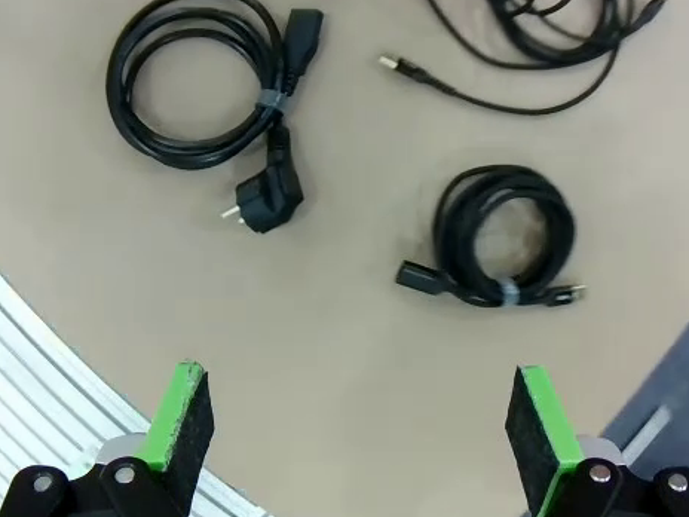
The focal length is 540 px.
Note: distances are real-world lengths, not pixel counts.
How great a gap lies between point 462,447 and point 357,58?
0.303 metres

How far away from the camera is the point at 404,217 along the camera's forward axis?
374mm

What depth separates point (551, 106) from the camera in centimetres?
37.6

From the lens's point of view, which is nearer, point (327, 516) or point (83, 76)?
point (83, 76)

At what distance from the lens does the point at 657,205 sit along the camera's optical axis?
1.289ft

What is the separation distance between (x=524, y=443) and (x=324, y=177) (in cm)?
27.1

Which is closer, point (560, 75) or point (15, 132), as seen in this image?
point (15, 132)

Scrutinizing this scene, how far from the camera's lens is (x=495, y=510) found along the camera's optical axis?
408 millimetres

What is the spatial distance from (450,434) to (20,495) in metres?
0.358

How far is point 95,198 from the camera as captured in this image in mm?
352

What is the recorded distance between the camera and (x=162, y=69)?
34.8 cm

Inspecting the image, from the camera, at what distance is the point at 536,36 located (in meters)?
0.369

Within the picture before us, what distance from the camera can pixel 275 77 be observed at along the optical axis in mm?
341

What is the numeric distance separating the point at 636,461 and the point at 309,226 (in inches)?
60.98

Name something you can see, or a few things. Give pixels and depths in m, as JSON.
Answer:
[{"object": "small coil", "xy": [453, 229], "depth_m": 0.362}]

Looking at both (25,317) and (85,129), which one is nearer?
(85,129)

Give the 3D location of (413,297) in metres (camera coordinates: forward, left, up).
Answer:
(0.381, -0.049, -0.028)

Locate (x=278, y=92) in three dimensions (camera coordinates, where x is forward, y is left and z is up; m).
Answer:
(0.335, 0.043, 0.107)
